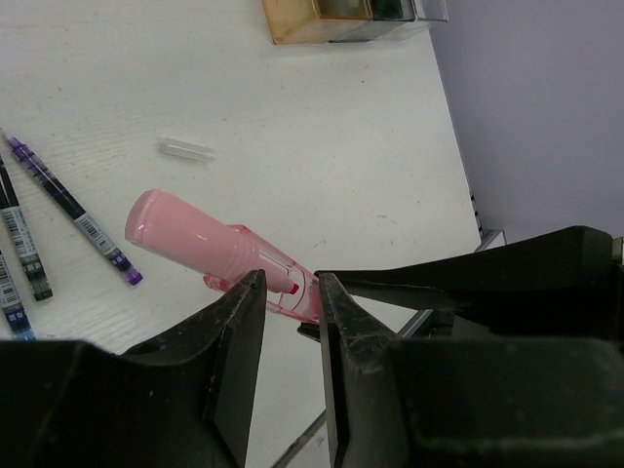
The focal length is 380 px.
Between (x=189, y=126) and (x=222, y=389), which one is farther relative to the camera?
(x=189, y=126)

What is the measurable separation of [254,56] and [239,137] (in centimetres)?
8.1

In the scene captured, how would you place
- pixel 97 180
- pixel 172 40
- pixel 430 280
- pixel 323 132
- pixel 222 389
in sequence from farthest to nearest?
1. pixel 323 132
2. pixel 172 40
3. pixel 97 180
4. pixel 430 280
5. pixel 222 389

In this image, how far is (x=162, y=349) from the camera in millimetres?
73

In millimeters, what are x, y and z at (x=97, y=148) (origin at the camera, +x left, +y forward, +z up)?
(141, 260, 61)

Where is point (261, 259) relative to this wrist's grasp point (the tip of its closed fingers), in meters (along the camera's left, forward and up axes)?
(0.012, 0.003, 0.008)

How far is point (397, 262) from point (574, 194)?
1.079 feet

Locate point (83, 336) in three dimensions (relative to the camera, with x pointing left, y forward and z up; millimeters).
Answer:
(146, 250, -65)

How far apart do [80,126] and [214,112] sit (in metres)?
0.105

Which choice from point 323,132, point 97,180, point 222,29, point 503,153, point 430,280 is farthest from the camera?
point 503,153

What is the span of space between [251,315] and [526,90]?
2.018ft

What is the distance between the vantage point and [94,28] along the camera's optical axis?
0.260m

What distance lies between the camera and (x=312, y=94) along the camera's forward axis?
39.6 cm

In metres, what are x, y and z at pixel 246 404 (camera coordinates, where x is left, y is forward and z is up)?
(0.016, 0.105, -0.046)

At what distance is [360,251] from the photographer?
1.436ft

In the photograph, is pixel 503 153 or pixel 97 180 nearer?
pixel 97 180

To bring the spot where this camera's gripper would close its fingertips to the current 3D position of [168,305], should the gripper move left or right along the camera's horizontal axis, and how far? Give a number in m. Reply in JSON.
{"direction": "left", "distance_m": 0.098}

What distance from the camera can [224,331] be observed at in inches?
3.40

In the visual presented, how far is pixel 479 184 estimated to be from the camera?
0.668 metres

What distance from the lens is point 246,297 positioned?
112 mm

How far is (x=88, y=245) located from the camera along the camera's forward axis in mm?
253

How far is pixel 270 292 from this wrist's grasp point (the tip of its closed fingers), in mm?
16

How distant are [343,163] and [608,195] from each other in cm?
42.4

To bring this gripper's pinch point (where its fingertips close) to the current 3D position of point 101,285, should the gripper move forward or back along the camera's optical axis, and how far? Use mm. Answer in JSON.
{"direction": "forward", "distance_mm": 109}

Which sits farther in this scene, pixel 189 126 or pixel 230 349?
pixel 189 126

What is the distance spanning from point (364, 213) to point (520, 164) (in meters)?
0.338

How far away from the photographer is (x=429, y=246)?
1.758 feet
